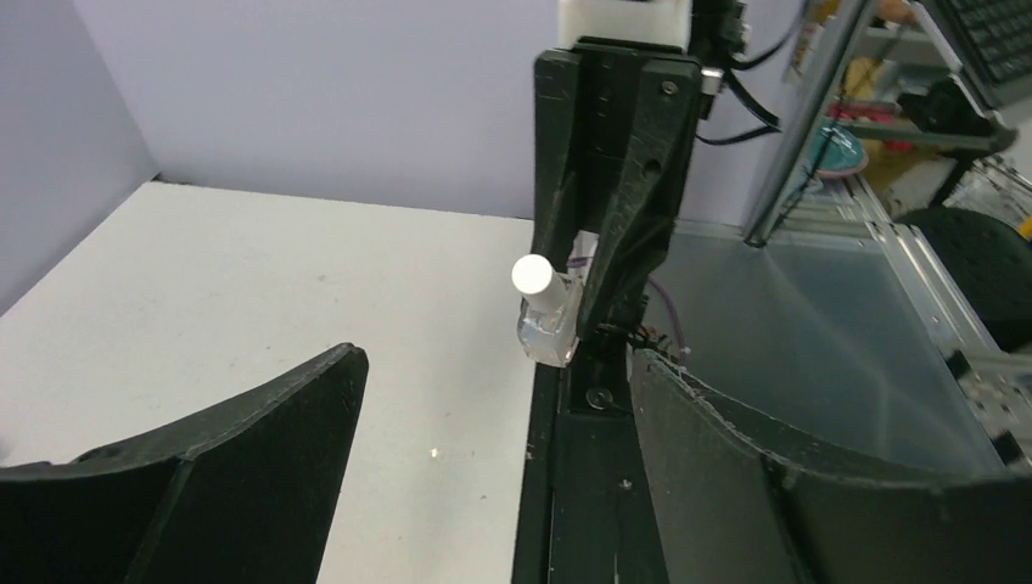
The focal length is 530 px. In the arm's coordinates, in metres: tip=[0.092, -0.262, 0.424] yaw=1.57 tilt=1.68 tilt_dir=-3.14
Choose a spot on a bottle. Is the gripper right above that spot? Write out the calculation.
Bottle: pixel (543, 319)
Where the gripper would land: below the image
Error right in the image ≈ 0.019 m
Error up in the image ≈ 0.056 m
Image right, in the arm's axes = (cos(yaw), sin(yaw)) = (cos(1.57), sin(1.57)) = (0.001, 1.000)
Image up, in the arm's axes = (-sin(yaw), cos(yaw)) = (-1.000, 0.001)
Move = error right × image right + error up × image up = 0.019 × (0.001, 1.000) + 0.056 × (-1.000, 0.001) = (-0.056, 0.019) m
New position = tip + move = (0.092, -0.262) + (-0.056, 0.019) = (0.036, -0.243) m
Length of the move = √((-0.056)² + 0.019²) = 0.059 m
Lined up (within 0.02 m)? 0.059 ≥ 0.02, so no
